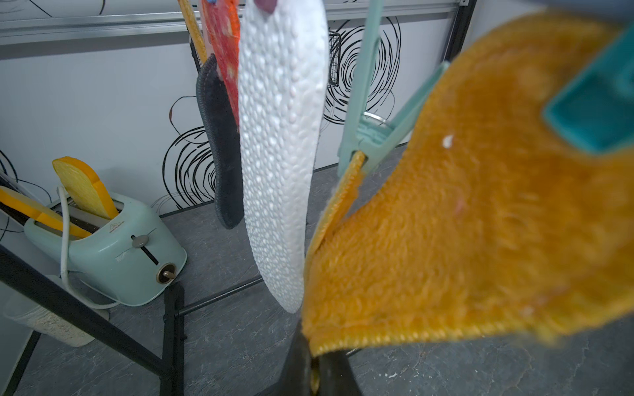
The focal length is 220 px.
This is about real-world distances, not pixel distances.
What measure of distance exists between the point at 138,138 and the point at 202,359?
489mm

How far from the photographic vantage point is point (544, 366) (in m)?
0.347

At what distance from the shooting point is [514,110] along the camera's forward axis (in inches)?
2.19

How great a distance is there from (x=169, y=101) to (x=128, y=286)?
0.385 meters

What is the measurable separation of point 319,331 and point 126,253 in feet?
1.407

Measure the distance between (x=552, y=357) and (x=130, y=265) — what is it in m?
0.708

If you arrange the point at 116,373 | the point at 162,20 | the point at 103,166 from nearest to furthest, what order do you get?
the point at 116,373, the point at 162,20, the point at 103,166

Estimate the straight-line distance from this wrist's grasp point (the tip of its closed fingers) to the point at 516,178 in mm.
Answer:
85

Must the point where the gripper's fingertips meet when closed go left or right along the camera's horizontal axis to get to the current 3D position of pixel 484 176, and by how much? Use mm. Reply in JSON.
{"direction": "right", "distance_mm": 44}

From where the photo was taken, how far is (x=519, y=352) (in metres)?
0.360

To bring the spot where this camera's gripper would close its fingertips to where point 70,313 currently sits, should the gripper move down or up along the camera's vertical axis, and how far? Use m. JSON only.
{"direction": "down", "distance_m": 0.047}

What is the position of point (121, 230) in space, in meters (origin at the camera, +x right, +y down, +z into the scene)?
(-0.318, 0.047, 0.363)

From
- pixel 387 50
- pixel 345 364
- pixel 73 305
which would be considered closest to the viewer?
pixel 345 364

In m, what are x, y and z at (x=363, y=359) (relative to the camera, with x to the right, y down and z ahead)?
(0.079, 0.246, 0.364)

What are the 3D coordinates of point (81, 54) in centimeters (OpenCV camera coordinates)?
(-44.5, -26.2, 42.1)

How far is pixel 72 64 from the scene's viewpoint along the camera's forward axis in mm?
424

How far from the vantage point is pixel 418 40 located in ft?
2.237

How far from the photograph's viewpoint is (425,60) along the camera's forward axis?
2.406ft

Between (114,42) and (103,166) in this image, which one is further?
(103,166)

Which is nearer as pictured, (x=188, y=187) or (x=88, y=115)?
(x=88, y=115)

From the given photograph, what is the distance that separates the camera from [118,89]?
47.3 cm

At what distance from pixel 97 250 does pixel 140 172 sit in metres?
0.300

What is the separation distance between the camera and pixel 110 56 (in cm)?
43.9

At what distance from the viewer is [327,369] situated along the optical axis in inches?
2.58

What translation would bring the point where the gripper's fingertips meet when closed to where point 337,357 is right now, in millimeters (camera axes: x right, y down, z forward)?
(7, -6, -28)

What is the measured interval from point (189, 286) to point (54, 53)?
18.92 inches

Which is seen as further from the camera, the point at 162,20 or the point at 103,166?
the point at 103,166
